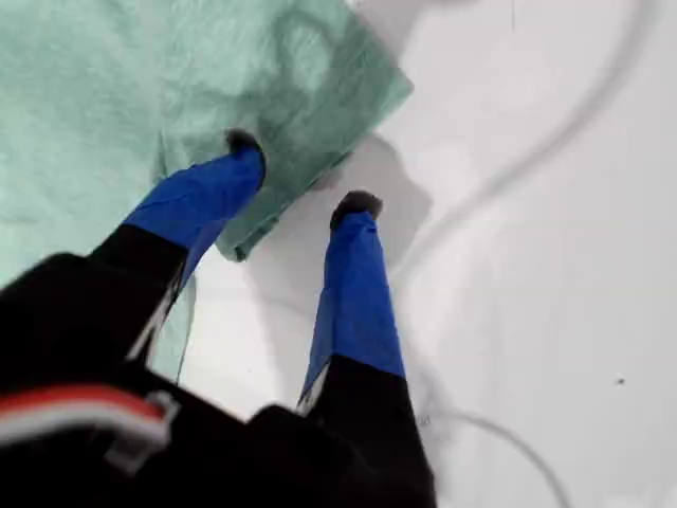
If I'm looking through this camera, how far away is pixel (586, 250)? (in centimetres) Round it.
Roughly 22 centimetres.
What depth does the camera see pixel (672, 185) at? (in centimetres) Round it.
It's 20 centimetres away.
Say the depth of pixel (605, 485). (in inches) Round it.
10 inches or so.
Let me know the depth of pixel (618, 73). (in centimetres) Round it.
Depth: 20 centimetres.
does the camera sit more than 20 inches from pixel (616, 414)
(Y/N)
N
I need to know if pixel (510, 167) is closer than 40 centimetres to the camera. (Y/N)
Y
